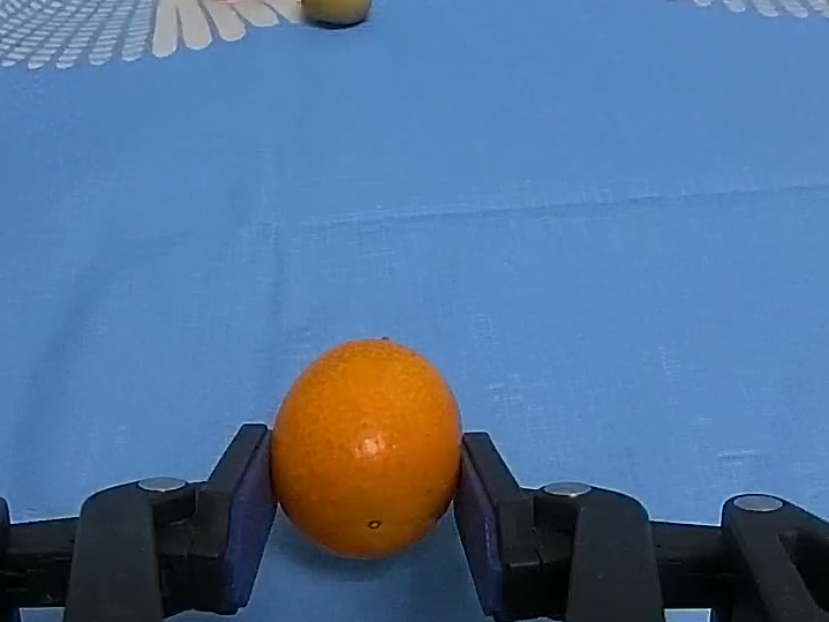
how wide would u say the orange fruit seen at (x=364, y=428) is
Give it in cm. Digits only.
Answer:
2.9
